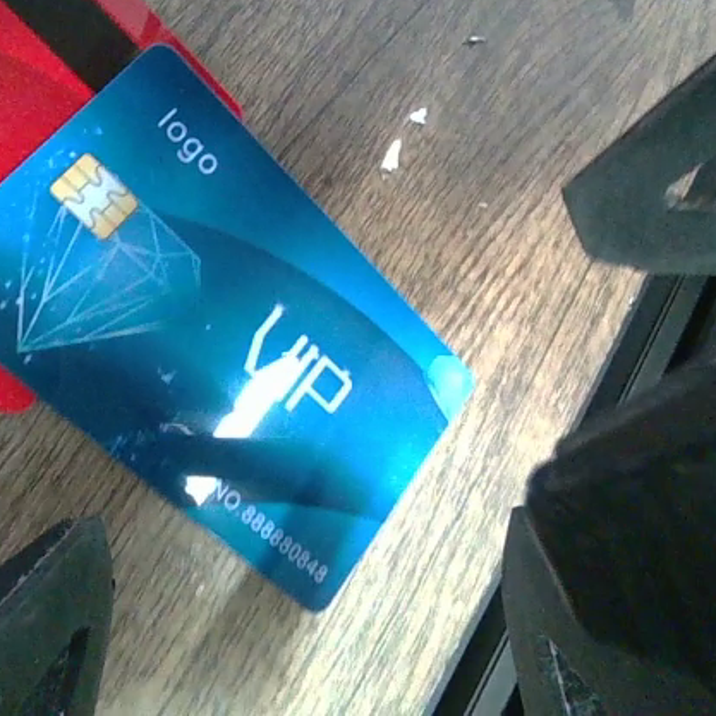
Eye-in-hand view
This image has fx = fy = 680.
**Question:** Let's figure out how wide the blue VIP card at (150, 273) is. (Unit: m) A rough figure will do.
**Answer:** 0.05 m.

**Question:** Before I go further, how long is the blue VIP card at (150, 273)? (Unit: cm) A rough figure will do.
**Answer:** 8 cm.

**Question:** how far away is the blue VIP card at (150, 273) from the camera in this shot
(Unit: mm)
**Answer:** 105 mm.

